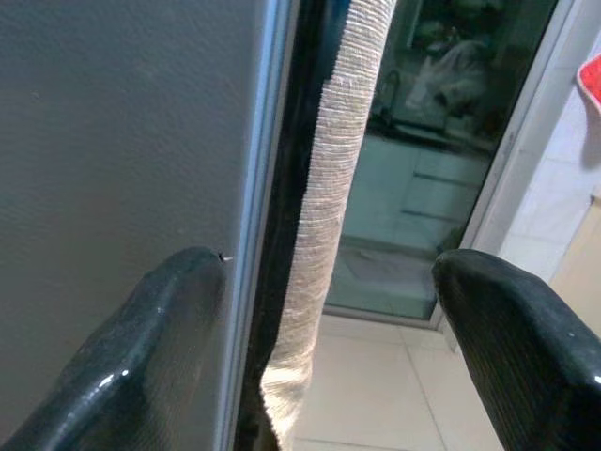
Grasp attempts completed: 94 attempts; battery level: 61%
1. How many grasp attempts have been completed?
94 grasp attempts have been completed.
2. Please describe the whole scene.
Two dark, ribbed gripper fingers reach in from the lower left and right, with a strip of beige ribbed fabric hanging between them beside a dark grey panel with a shiny metallic edge. Behind them is a pale tiled floor and a framed glass panel, through which what looks like a kitchen area can be seen. A bit of something red shows at the upper right edge.
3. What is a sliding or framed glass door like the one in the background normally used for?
Closing off a room while letting light through
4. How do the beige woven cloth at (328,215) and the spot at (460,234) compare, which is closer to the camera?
beige woven cloth at (328,215)
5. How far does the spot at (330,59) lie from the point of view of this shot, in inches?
4.2
